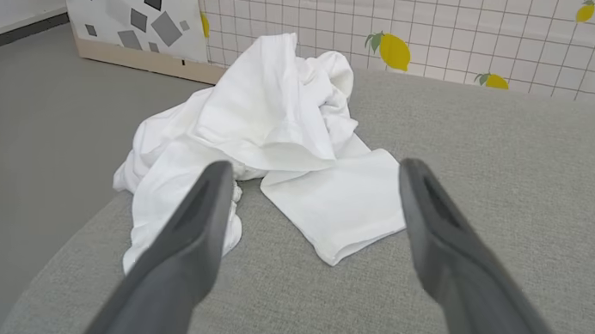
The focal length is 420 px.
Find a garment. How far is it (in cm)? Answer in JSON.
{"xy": [267, 123], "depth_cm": 35.0}
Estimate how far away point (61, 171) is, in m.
1.002
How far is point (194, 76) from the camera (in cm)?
135.3
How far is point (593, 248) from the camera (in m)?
0.294
